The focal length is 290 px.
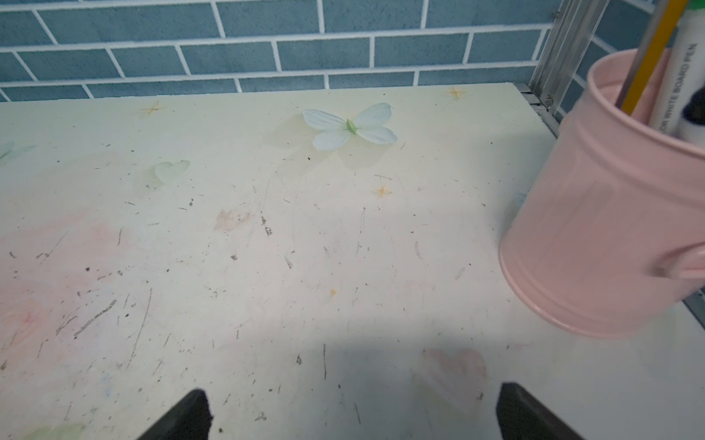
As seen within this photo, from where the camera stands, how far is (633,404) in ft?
0.51

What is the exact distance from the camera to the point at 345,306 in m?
0.19

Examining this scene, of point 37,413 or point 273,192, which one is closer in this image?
point 37,413

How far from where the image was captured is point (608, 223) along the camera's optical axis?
0.13 m

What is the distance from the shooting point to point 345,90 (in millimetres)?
394

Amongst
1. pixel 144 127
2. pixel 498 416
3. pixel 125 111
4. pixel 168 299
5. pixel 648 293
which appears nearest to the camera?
pixel 498 416

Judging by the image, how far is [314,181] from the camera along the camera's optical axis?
278 mm

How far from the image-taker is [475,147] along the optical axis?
0.31 metres

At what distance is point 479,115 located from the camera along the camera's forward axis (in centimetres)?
34.7

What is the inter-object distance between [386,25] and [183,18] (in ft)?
0.84

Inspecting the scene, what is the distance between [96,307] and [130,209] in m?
0.09

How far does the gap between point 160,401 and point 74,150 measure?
1.018 feet

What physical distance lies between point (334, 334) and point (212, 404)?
0.07m

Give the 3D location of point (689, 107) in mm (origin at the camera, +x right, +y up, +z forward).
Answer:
(128, 40, 116)

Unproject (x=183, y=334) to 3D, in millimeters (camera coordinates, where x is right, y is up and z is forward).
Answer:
(-108, -68, 182)

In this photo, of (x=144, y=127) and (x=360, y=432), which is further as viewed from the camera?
(x=144, y=127)

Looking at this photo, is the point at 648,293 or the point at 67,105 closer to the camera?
the point at 648,293

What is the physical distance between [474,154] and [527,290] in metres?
0.15

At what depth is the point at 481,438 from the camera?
14.5cm

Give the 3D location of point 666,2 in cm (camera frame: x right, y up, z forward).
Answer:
(10.5, 6.8, 10.4)

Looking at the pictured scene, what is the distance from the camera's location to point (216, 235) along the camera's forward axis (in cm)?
23.7

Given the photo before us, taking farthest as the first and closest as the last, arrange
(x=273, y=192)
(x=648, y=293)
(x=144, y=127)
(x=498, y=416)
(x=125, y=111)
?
(x=125, y=111) > (x=144, y=127) > (x=273, y=192) > (x=648, y=293) > (x=498, y=416)

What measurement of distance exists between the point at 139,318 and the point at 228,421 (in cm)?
9.4
